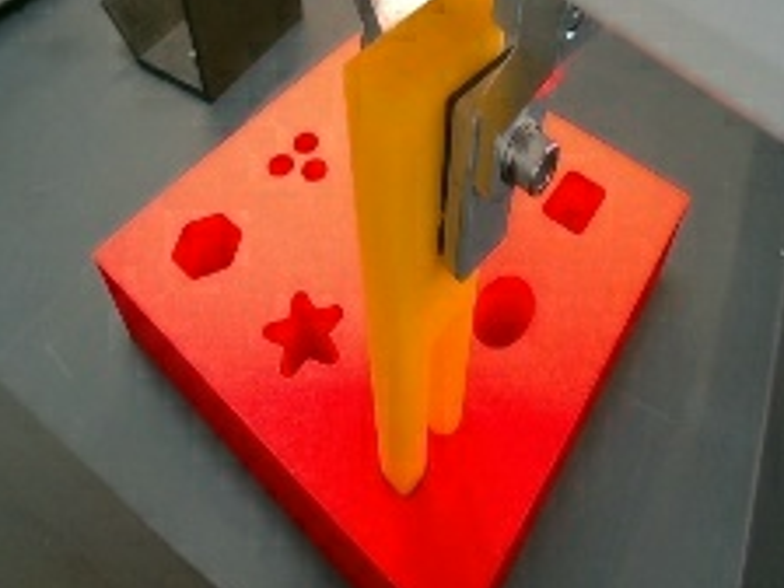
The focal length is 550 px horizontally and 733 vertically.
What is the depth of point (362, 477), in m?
0.220
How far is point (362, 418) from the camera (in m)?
0.232
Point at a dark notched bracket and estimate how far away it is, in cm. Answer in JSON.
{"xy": [194, 22], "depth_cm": 38.7}
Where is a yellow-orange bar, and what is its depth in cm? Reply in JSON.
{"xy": [400, 85], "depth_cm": 10.5}
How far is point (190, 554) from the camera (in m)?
0.255
